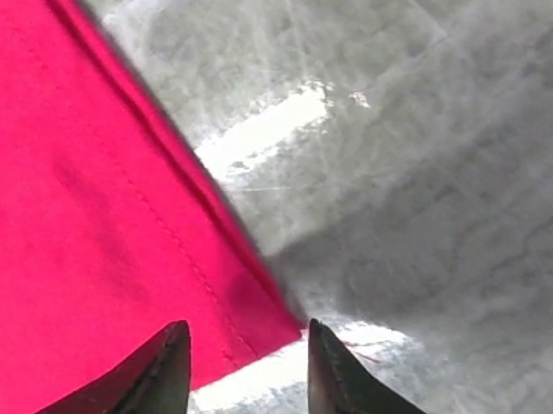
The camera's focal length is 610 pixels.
What's the camera depth reading for the surface at [114, 59]? Answer in cm. Format: JSON Answer: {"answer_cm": 16}
What's the camera depth reading for the surface at [207, 45]? Answer in cm. Format: JSON Answer: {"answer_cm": 15}
What's the camera depth reading for the surface at [465, 265]? Answer in cm. Format: JSON Answer: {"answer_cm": 14}
What's the camera depth reading for the surface at [276, 2]? Answer in cm. Format: JSON Answer: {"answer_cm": 14}
What's the camera depth reading for the surface at [515, 8]? Answer in cm. Format: JSON Answer: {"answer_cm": 13}
What's the camera depth reading for the surface at [458, 8]? Answer in cm. Format: JSON Answer: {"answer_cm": 13}
Less than 8.2 cm from the camera: is that where the surface at [124, 103] is? Format: JSON Answer: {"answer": false}
